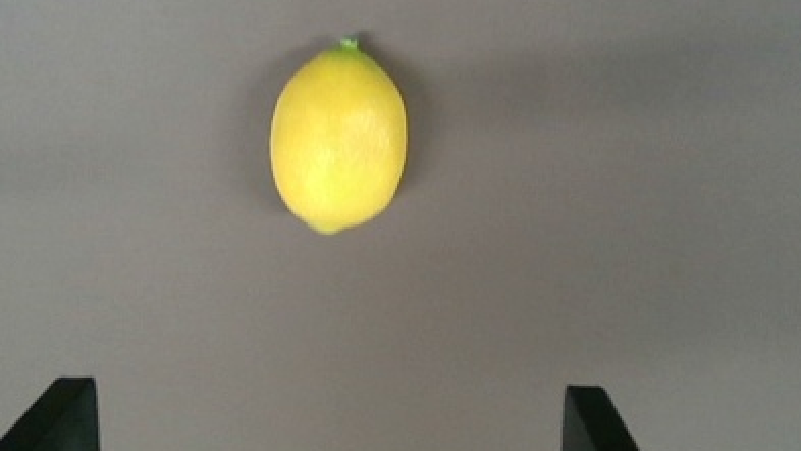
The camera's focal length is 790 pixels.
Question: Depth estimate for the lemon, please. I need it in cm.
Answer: 33.8 centimetres

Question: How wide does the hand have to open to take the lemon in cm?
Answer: 7.1 centimetres

